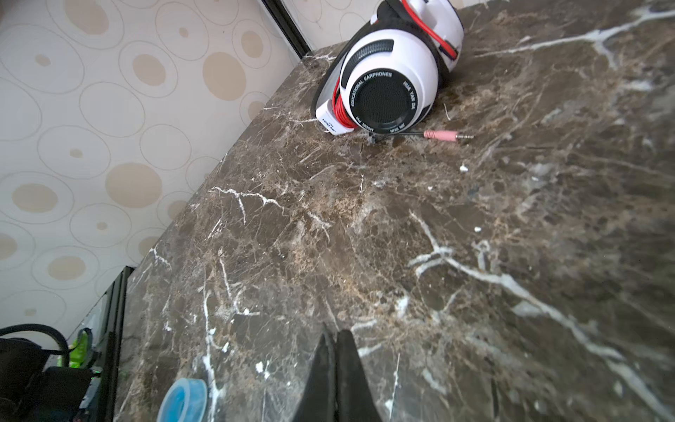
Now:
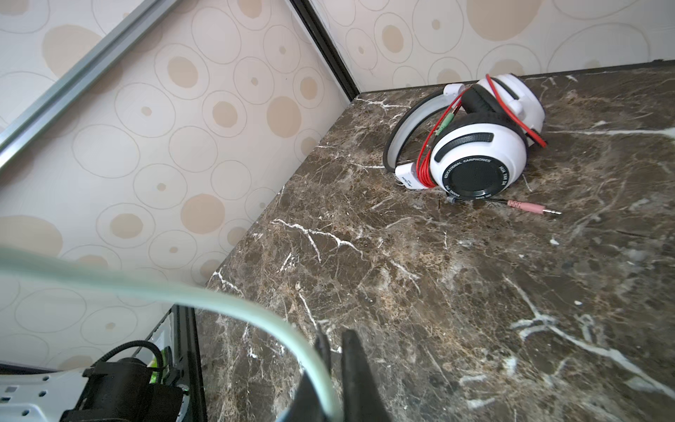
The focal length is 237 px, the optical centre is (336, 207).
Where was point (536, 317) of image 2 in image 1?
[434, 250]
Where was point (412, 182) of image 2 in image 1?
[333, 124]
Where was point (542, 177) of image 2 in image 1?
[462, 103]
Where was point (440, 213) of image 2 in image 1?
[361, 157]
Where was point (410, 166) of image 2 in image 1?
[327, 103]
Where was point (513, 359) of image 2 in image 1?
[405, 299]
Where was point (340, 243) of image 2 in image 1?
[265, 201]
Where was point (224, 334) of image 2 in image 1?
[147, 310]
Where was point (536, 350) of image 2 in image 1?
[429, 286]
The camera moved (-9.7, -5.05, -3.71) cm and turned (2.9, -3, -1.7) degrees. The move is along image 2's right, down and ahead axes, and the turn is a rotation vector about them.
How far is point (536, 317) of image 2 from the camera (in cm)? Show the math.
Same point in image 1: (434, 250)
Lens distortion: small, but non-square pixels can throw off triangulation
Estimated depth ≈ 21.5 cm
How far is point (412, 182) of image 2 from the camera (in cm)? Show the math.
Same point in image 1: (333, 124)
Lens distortion: small
Without the rotation = (333, 124) rotated by (-2.9, 3, 1.7) degrees = (348, 137)
Shift in x = 348 − 412 = -64 px
Pixels from centre = 348 − 336 = 12 px
Depth = (focal length × move right − pixels from centre × move ahead) / shift = (237 × (-9.7) − 12 × (-3.71)) / (-64) = (-2298.9 − (-44.52)) / (-64) = -2254.38 / (-64) = 35.2 cm
